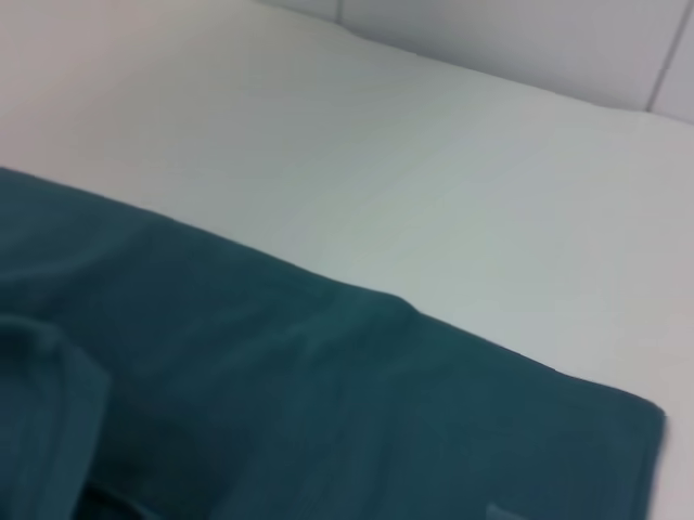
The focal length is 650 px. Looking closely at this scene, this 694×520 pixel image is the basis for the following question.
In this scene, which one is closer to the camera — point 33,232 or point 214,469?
point 214,469

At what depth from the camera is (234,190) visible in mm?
533

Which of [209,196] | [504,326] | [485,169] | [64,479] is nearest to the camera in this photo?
[64,479]

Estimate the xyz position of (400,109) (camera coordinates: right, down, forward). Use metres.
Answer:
(0.051, -0.163, 0.701)

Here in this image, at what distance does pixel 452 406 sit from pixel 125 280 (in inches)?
8.70

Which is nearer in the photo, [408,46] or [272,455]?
[272,455]

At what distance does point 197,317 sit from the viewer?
40.6 cm

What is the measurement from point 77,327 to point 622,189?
0.49m

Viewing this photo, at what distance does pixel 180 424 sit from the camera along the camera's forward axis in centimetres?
34.2

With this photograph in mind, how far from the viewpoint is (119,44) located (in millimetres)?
736

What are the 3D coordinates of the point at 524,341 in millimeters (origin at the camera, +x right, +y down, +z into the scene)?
(112, 52, 433)

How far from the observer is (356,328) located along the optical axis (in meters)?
0.41

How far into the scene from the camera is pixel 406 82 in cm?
76.2

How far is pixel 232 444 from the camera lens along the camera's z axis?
0.34m

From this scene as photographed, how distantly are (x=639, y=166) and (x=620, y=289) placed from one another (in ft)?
0.75

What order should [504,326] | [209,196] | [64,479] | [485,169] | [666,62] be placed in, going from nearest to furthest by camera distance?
[64,479]
[504,326]
[209,196]
[485,169]
[666,62]

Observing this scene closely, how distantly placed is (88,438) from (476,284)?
0.898 feet

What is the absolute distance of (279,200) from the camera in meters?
0.53

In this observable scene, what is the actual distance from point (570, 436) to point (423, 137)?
1.197 feet

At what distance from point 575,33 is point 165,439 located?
2.178 ft

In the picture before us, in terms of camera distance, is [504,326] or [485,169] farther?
[485,169]

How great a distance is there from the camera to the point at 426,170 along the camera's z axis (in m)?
0.60

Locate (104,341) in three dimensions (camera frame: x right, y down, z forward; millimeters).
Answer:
(-143, 45, 381)
